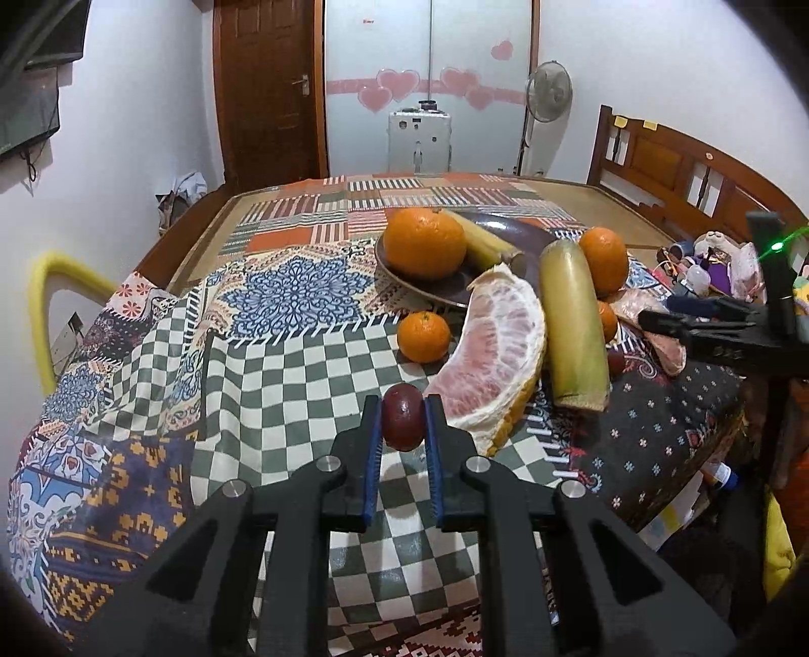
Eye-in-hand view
What's the distance to the orange @ (422, 240) from the camera position? (in centimeters) Format: JSON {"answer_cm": 21.5}
Teleop here, how wide is the orange @ (422, 240) so I can set the jaws? (in centimeters) Format: JSON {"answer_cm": 6.3}
Report the depth value at the small dark red fruit @ (403, 402). (in centimeters) Format: JSON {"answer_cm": 11.0}
Which is nearer in depth, the dark plate or the patterned cloth @ (240, 377)? Format: JSON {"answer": "patterned cloth"}
